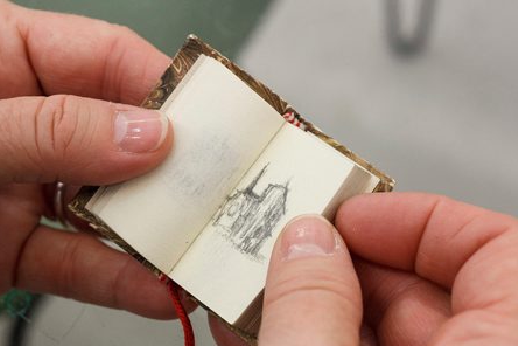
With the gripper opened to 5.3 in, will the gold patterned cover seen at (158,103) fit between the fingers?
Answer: Yes.
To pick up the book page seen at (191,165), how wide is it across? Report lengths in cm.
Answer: 2.8 cm.
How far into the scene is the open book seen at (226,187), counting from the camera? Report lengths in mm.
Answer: 254 mm.
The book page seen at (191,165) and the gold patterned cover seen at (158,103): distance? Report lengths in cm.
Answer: 2.0 cm.
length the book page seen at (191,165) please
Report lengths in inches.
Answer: 2.1 in.
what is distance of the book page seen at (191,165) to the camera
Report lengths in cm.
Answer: 25.1 cm.
